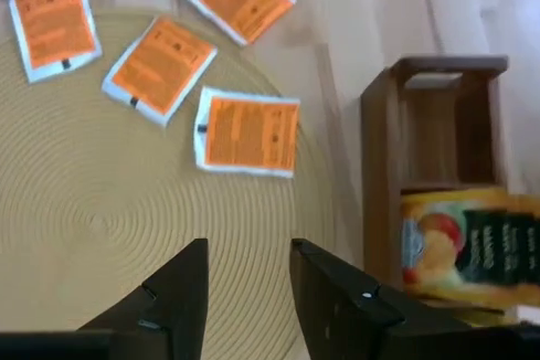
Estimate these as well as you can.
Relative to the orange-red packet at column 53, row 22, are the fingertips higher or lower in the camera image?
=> lower
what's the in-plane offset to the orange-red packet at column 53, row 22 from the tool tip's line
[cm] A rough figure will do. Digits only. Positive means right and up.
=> (-16, 9)
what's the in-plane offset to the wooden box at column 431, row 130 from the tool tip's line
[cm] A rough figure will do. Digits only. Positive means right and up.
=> (15, 1)
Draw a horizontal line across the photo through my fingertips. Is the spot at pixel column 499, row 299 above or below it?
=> below
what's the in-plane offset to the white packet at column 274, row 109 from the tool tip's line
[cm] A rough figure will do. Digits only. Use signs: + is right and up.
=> (3, 2)
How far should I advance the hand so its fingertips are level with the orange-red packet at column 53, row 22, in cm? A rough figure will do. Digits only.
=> 24
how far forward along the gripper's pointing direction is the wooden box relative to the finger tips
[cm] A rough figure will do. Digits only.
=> 19
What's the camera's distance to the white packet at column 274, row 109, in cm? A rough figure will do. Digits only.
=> 29
